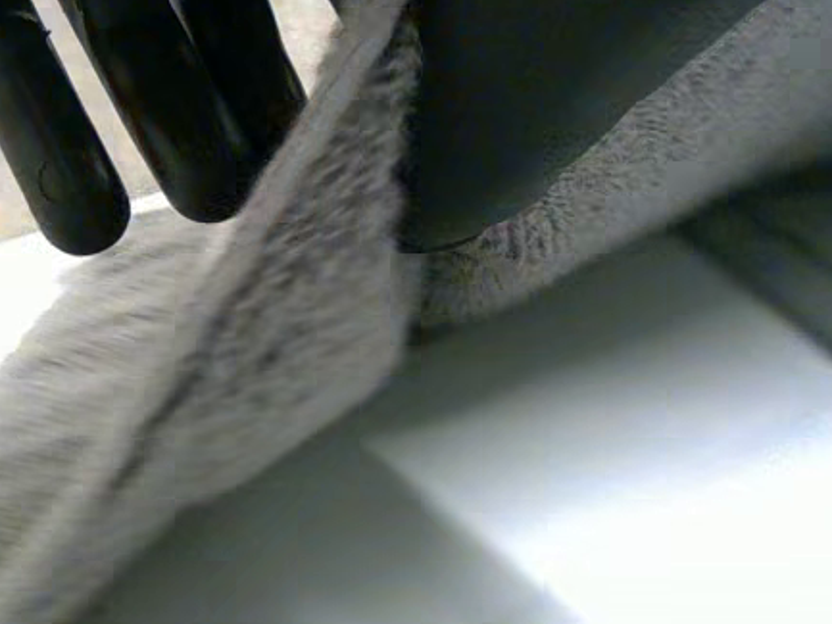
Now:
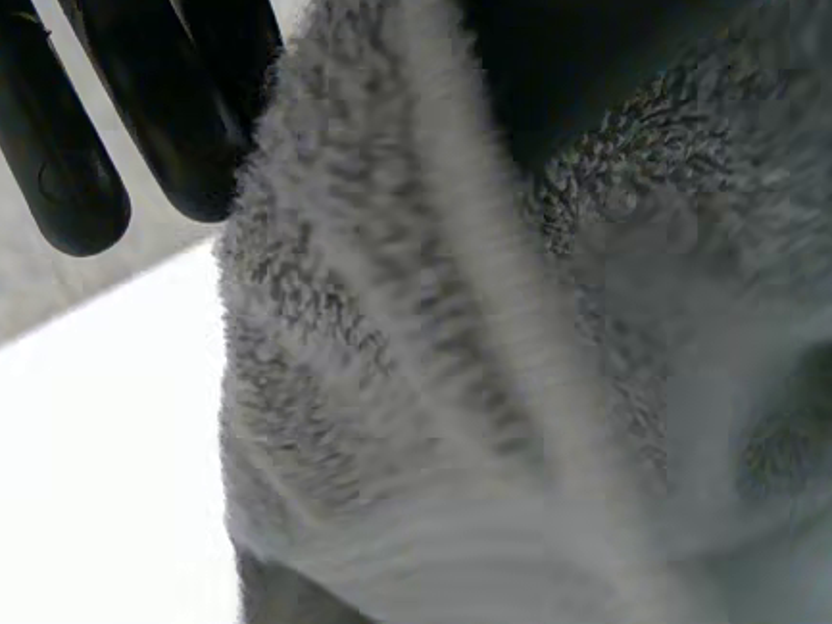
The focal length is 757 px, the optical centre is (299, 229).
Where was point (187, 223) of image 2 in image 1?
hidden
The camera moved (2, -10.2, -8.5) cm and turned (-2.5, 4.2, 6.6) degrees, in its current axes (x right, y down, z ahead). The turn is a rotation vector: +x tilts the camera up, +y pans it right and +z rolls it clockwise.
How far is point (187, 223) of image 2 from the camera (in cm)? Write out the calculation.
In image 1: hidden, so can't triangulate
Depth ≈ 75.6 cm
